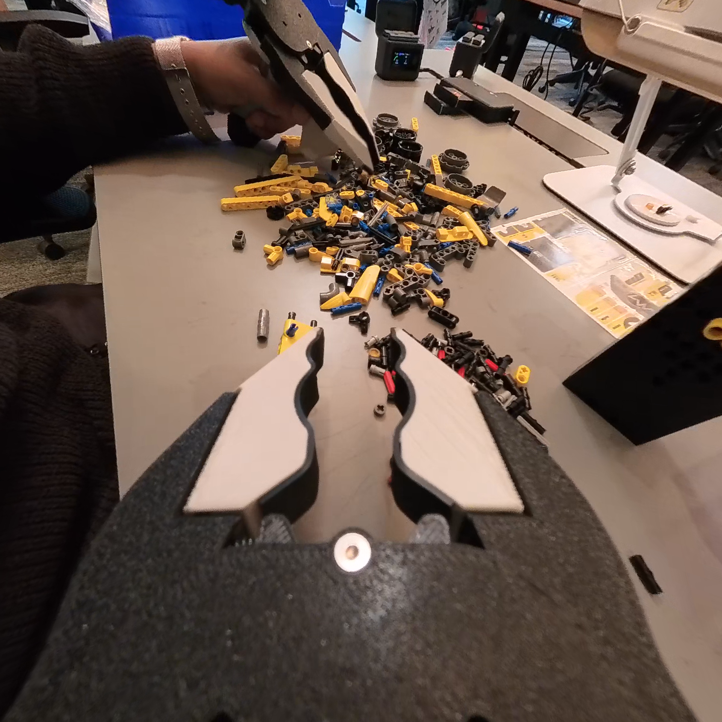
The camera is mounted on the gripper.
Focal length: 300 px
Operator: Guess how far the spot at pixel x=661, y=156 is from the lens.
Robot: 241.5cm
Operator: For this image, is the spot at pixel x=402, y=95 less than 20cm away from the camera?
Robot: No
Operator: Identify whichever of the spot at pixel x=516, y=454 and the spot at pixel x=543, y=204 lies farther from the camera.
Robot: The spot at pixel x=543, y=204
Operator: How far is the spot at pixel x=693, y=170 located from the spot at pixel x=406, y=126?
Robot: 352.4cm
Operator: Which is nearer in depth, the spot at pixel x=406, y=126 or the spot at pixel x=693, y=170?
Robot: The spot at pixel x=406, y=126
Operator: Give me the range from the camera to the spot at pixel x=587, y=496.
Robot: 17.3cm
